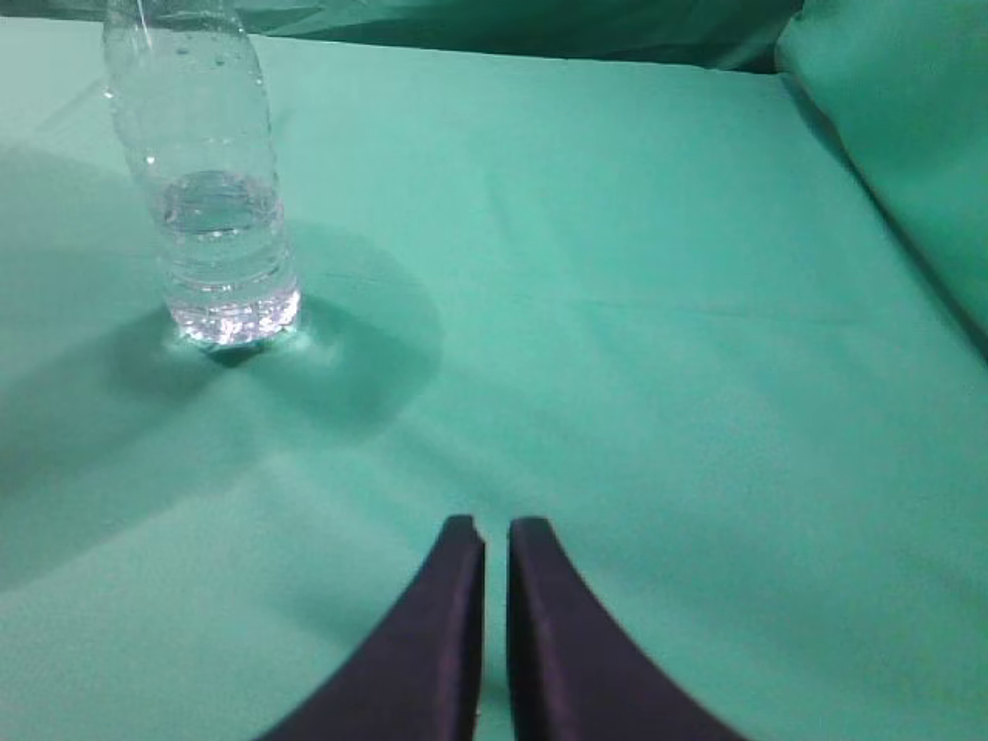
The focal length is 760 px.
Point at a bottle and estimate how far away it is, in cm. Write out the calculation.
Pixel: (206, 186)
Opposite edges: (137, 181), (275, 158)
Size in the image = sqrt((275 - 137)**2 + (181 - 158)**2) = 140 px
Actual size ~ 5.3 cm
Depth = focal length * actual size / size in the image = 760 * 5.3 / 140 = 28.8 cm
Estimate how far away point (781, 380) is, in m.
0.339
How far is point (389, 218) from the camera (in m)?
0.435
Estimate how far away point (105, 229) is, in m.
0.416
